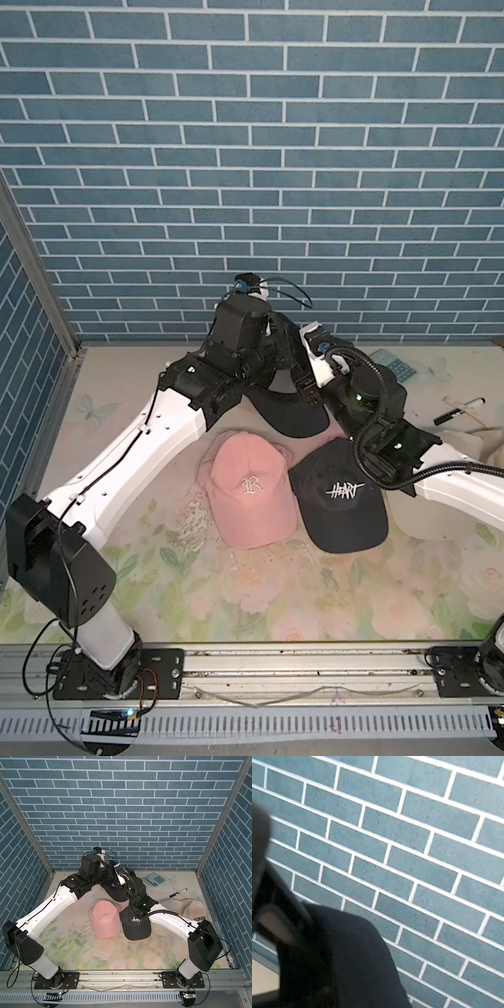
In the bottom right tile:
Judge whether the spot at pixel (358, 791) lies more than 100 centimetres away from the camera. No
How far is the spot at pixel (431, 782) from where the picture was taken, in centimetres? 42.9 centimetres
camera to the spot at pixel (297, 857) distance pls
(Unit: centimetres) 56.6 centimetres
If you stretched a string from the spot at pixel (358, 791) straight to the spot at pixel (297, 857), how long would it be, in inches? 7.2 inches
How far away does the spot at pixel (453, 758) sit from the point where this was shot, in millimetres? 411 millimetres
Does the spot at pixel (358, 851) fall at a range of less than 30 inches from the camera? Yes
